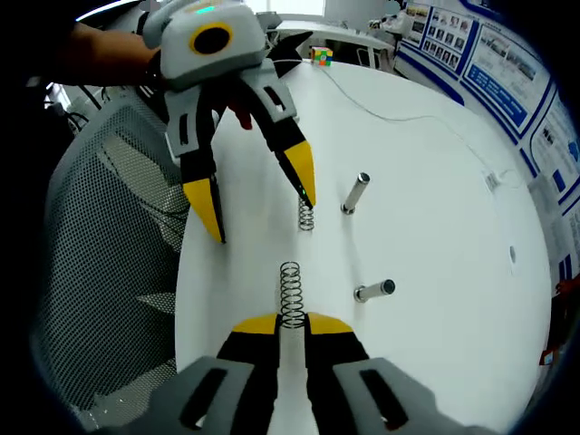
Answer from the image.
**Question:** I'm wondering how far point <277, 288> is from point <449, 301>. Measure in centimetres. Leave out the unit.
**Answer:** 21.2

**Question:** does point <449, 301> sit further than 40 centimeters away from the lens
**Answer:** no

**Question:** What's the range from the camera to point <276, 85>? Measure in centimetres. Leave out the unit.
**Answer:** 11.7

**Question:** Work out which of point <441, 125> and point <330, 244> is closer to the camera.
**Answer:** point <330, 244>

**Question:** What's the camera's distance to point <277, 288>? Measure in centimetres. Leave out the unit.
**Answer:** 17.4

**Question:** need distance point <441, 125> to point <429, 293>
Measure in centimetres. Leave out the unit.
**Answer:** 44.2

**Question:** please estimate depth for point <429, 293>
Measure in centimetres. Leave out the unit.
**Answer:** 17.0

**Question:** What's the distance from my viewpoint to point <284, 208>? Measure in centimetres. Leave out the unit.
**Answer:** 21.0

